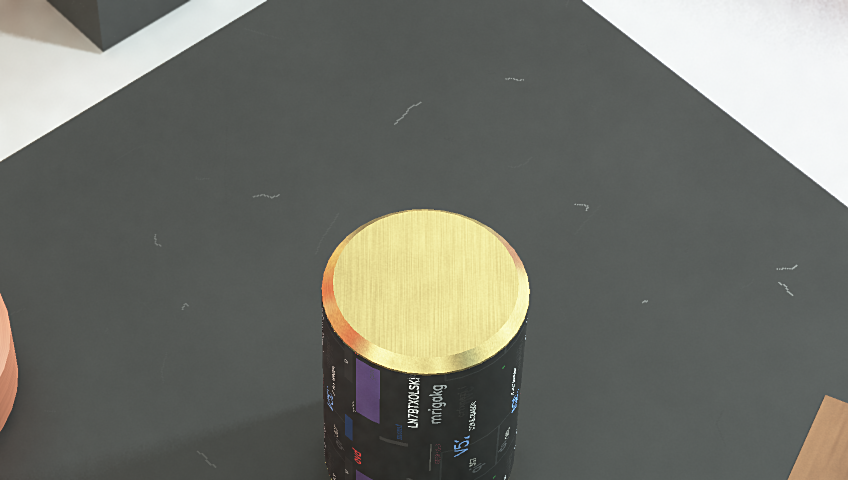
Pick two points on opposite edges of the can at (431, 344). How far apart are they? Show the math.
Real size: about 7.2 cm
Edge pixels: (322, 344), (524, 344)
Size in pixels = 524 - 322 = 202 px
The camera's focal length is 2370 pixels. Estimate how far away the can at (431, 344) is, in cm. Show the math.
Depth = focal length * real size / size in pixels = 2370 * 7.2 / 202 = 84.5 cm
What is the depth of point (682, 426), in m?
0.939
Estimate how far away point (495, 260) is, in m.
0.849
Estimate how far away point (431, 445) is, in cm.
85.7
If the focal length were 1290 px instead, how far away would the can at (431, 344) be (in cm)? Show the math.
Depth = focal length * real size / size in pixels = 1290 * 7.2 / 202 = 46.0 cm
